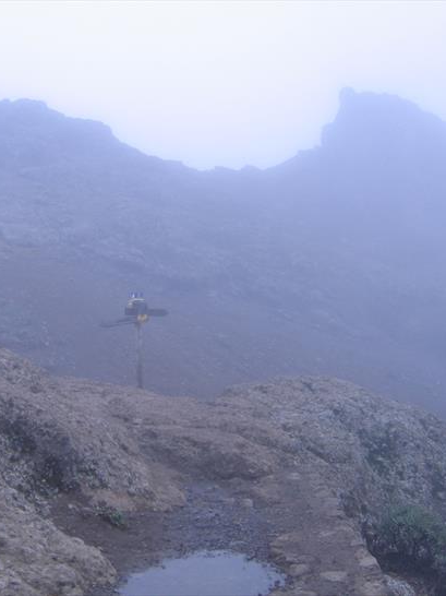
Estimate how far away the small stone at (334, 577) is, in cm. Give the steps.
Opposite edges: (321, 576), (347, 576)
Real size ≈ 29.7 cm
Size in the image = 347 - 321 = 26 px
Focal length ≈ 720 px
Distance = focal length · real size / size in the image = 720 · 29.7 / 26 = 822.5 cm
